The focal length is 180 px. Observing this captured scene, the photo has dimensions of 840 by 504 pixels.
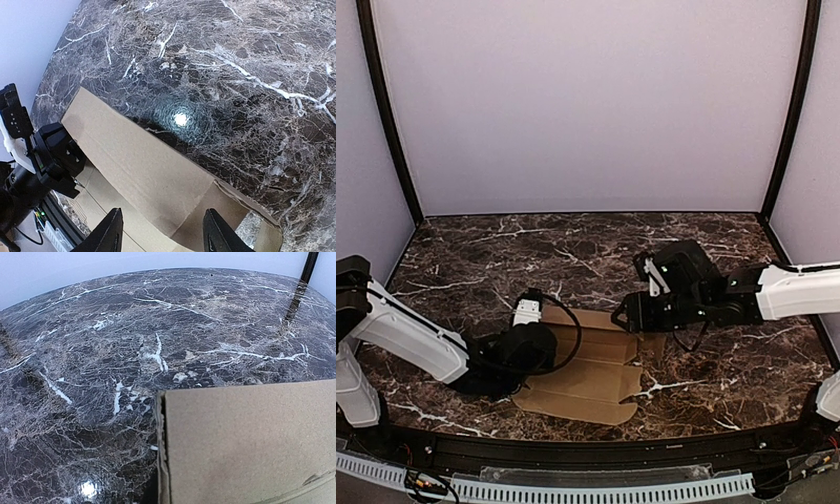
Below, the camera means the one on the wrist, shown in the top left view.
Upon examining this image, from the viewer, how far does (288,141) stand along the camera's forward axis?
15.8 cm

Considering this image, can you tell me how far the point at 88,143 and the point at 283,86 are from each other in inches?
8.43

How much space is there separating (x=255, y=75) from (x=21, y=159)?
0.913 feet

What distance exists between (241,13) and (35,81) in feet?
2.064

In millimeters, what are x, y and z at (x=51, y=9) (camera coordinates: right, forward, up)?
(-405, 468, 423)

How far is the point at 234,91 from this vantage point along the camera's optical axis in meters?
0.198

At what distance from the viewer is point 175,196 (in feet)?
0.351

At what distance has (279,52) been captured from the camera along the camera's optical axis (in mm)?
176

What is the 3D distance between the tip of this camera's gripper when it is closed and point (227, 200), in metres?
0.040

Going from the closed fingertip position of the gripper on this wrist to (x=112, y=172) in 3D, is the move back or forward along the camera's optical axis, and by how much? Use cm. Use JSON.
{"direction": "forward", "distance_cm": 3.9}

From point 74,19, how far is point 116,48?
0.341 m

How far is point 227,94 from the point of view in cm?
20.2

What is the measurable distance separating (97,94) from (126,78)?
7.2 cm

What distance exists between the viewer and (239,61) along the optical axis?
0.200 metres

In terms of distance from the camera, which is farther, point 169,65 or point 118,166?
point 169,65

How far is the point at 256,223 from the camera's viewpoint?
15.7 centimetres

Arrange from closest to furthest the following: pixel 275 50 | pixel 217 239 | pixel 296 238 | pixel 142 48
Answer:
pixel 217 239, pixel 296 238, pixel 275 50, pixel 142 48

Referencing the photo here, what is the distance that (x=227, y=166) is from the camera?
0.612 ft

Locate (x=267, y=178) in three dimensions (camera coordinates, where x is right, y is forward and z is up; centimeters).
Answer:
(11.0, 16.2, -5.5)

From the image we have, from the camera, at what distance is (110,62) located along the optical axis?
12.56 inches

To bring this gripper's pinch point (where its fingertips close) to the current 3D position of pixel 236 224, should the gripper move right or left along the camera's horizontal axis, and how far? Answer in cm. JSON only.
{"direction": "right", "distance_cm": 4.9}

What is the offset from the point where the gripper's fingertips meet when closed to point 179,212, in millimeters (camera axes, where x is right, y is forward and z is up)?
(10, 9, -2)

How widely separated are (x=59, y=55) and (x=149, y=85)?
0.402 meters

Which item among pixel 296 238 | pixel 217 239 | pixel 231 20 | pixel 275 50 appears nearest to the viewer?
pixel 217 239

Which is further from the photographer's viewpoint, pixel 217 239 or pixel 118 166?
pixel 118 166

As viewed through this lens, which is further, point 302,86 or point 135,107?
point 135,107

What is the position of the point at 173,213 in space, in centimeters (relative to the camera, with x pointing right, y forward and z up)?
(0.7, 10.4, -5.5)
